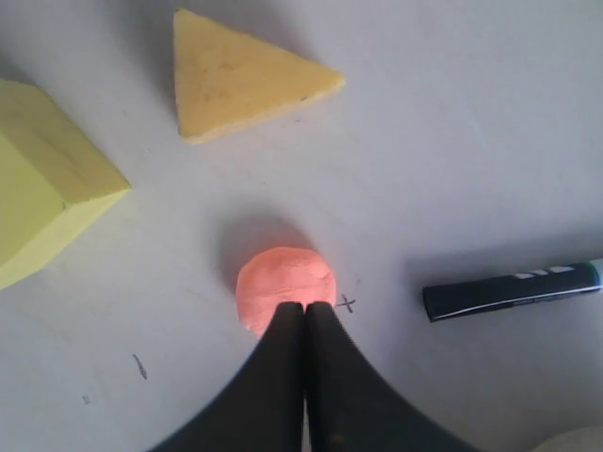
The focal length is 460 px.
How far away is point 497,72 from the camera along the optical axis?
8.47 inches

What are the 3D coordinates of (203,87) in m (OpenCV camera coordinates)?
(-0.038, -0.047, 0.181)

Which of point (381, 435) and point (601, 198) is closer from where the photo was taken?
point (381, 435)

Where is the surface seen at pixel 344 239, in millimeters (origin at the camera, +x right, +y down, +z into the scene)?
(22, 15, 225)

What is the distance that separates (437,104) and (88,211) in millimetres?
162

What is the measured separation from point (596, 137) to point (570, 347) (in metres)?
0.10

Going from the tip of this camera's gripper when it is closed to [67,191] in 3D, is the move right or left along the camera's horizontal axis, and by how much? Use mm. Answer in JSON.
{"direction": "left", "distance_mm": 85}

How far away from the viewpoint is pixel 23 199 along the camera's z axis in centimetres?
16.1

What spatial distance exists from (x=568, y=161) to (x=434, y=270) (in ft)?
0.26

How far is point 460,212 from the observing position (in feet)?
0.73

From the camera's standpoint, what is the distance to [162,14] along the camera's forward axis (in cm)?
21.2

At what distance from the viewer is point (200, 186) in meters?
0.22

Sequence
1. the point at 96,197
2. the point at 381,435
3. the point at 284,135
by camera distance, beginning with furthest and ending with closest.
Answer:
the point at 284,135 → the point at 96,197 → the point at 381,435

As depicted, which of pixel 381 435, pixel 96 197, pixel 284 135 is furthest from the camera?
pixel 284 135

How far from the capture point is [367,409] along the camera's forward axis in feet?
0.23

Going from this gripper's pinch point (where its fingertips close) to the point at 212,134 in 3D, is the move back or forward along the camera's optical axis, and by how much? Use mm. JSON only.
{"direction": "forward", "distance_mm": 72}

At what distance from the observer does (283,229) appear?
0.736 feet

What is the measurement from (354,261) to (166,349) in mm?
103

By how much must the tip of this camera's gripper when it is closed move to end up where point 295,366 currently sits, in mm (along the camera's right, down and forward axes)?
(-2, -4, -34)

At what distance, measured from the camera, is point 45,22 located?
0.696ft

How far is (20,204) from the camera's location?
16.2 centimetres

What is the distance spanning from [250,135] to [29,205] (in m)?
0.10

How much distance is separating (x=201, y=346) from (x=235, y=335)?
1.8 cm

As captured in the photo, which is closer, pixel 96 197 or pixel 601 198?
pixel 96 197

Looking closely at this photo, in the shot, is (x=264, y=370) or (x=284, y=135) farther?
(x=284, y=135)

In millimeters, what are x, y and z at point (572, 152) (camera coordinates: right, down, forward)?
(128, -26, 220)

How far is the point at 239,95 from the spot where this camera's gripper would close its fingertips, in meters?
0.10
